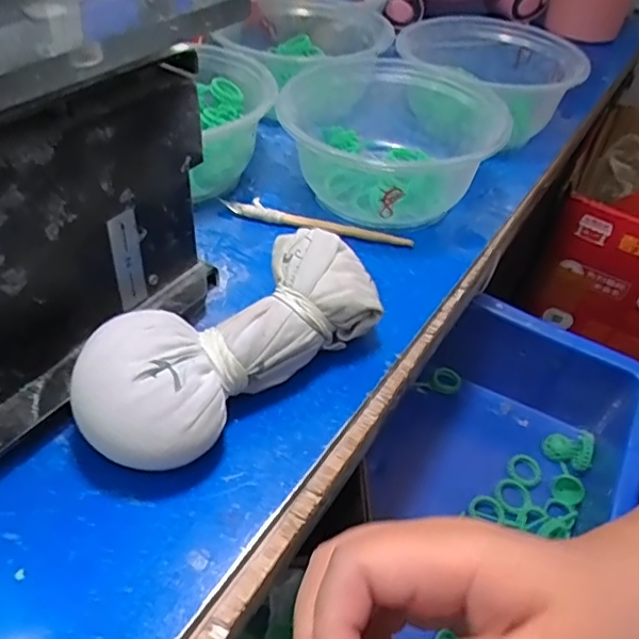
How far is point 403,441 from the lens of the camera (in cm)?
41.6

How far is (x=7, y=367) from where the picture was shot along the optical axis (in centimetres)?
23.2

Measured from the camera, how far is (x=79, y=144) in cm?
21.0

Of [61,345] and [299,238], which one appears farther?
[299,238]

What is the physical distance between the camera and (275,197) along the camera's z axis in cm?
38.0

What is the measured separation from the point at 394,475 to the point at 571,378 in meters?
0.140

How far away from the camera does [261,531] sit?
0.222 meters

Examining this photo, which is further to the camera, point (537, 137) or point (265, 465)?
point (537, 137)

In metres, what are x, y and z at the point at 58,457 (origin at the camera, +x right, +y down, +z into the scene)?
(-0.106, 0.056, 0.239)

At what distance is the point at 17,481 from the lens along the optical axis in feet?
0.754

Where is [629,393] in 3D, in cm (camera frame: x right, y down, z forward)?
(20.4, 4.9, 38.8)

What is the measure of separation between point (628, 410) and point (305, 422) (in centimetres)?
25.4

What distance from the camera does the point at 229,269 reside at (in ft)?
1.076

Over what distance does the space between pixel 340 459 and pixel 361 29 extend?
1.218 feet

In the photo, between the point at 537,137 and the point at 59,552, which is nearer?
the point at 59,552

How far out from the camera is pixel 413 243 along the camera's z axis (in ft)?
1.154

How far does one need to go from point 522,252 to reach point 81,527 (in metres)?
0.506

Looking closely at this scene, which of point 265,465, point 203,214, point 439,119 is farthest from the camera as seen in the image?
point 439,119

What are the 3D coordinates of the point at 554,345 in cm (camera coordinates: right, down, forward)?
(15.9, 1.8, 40.0)

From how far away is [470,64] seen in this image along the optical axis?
1.609 ft

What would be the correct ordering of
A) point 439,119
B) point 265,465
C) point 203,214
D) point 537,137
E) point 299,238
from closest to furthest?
point 265,465
point 299,238
point 203,214
point 439,119
point 537,137

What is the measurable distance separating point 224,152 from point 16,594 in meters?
0.248

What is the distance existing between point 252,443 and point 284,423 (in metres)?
0.017
